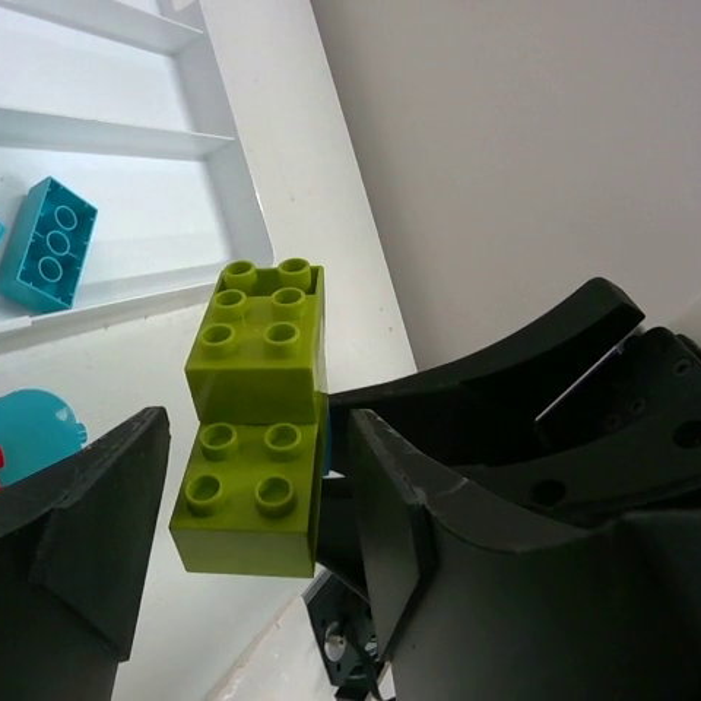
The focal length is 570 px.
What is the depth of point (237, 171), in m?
0.428
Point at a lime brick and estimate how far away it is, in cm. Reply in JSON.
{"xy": [253, 371], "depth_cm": 13.8}
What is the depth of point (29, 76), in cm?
32.1
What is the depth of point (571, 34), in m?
0.576
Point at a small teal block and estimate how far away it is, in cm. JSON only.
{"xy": [48, 240], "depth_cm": 28.5}
